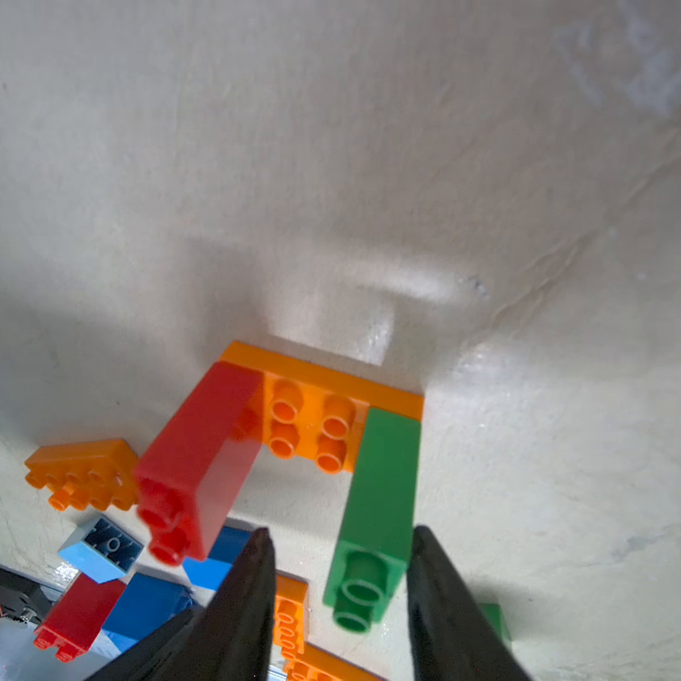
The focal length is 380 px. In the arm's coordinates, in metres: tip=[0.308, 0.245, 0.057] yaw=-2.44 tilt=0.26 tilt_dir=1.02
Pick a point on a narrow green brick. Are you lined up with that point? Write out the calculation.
Narrow green brick: pixel (371, 557)
Spot straight below the gripper: (343, 556)
Offset right in the picture ≈ 0.008 m
Offset up in the picture ≈ 0.011 m
Picture right, in the arm's axes = (cos(yaw), sin(yaw)) = (cos(-2.44), sin(-2.44)) = (-0.764, -0.645)
Picture up, in the arm's axes = (-sin(yaw), cos(yaw)) = (0.645, -0.764)
Move = offset right * picture right + offset up * picture up = 0.008 * (-0.764, -0.645) + 0.011 * (0.645, -0.764) = (0.001, -0.014) m
New position = tip + move = (0.308, 0.245) + (0.001, -0.014) = (0.309, 0.231) m
Distance to move = sqrt(0.001^2 + (-0.014)^2) = 0.014 m
Lined up (within 0.02 m)? 0.014 < 0.02, so yes
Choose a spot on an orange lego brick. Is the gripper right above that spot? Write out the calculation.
Orange lego brick: pixel (84, 471)
Spot straight below the gripper: (343, 556)
Offset right in the picture ≈ -0.131 m
Offset up in the picture ≈ -0.049 m (measured in the arm's xy plane; from this camera angle, the point appears above the landing spot)
Picture right, in the arm's axes = (cos(yaw), sin(yaw)) = (cos(-2.44), sin(-2.44)) = (-0.764, -0.645)
Picture up, in the arm's axes = (-sin(yaw), cos(yaw)) = (0.645, -0.764)
Move = offset right * picture right + offset up * picture up = -0.131 * (-0.764, -0.645) + (-0.049) * (0.645, -0.764) = (0.068, 0.122) m
New position = tip + move = (0.308, 0.245) + (0.068, 0.122) = (0.376, 0.367) m
Distance to move = sqrt(0.068^2 + 0.122^2) = 0.140 m
Lined up (within 0.02 m)? 0.140 >= 0.02, so no
